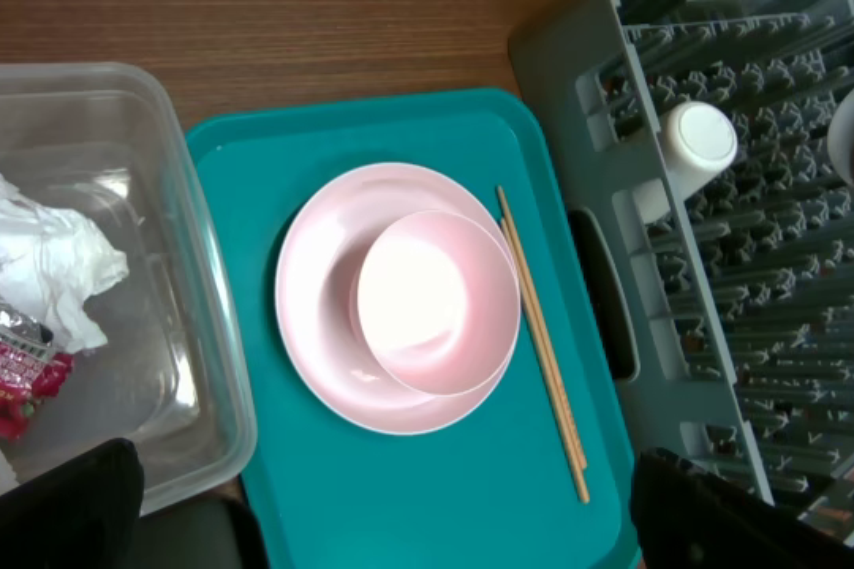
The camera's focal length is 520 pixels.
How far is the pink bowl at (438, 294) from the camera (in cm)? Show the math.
True span ≈ 12.2 cm
Opposite edges: (438, 211), (438, 394)
Span in pixels = 394 - 211 = 183 px
Depth = focal length × true span / span in pixels = 520 × 12.2 / 183 = 34.7 cm
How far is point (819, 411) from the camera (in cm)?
49.9
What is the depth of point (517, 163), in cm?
43.3
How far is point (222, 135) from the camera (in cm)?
33.1
